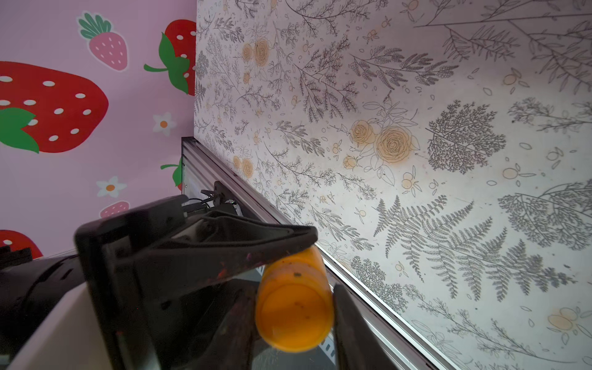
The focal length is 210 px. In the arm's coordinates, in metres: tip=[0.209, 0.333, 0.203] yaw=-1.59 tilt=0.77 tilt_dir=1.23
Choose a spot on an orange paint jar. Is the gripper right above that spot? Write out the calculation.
Orange paint jar: pixel (294, 297)
Spot straight below the gripper: (293, 299)
Gap right in the image ≈ 0.007 m
Gap up in the image ≈ 0.010 m
Image right, in the arm's axes = (cos(yaw), sin(yaw)) = (cos(-1.59), sin(-1.59)) = (-0.019, -1.000)
Image up, in the arm's axes = (-sin(yaw), cos(yaw)) = (1.000, -0.019)
Move = gap right * image right + gap up * image up = 0.007 * (-0.019, -1.000) + 0.010 * (1.000, -0.019) = (0.010, -0.007) m
New position = tip + move = (0.209, 0.333) + (0.010, -0.007) = (0.219, 0.326) m
Length of the move = sqrt(0.010^2 + (-0.007)^2) = 0.012 m
Lined up (within 0.02 m)? 0.012 < 0.02, so yes
